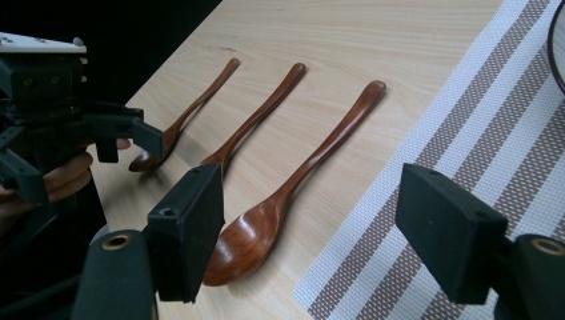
At what distance from the camera does pixel column 425, row 43 appear? Answer in mm. Leave out the unit. -> 219
Measure pixel column 217, row 280 to pixel column 323, row 150, straight line. Answer in mm. Leave out the unit. -> 109
Where along the depth axis is pixel column 148, row 134, counting from the camera? Answer in mm. Leave out the unit. -> 262
Looking at this photo, what's the depth of pixel column 217, row 280? Answer in mm. Leave out the unit. -> 178
What's the depth to pixel column 323, row 150? Answer in mm. Leave out the unit. -> 203
Measure the straight-line distance from pixel column 148, row 134 to pixel column 532, row 103. Answer in mm. Leave out the unit. -> 277
how far behind pixel column 532, row 103, depth-wise, is pixel column 325, row 71? Answer in mm. Leave out the unit. -> 110
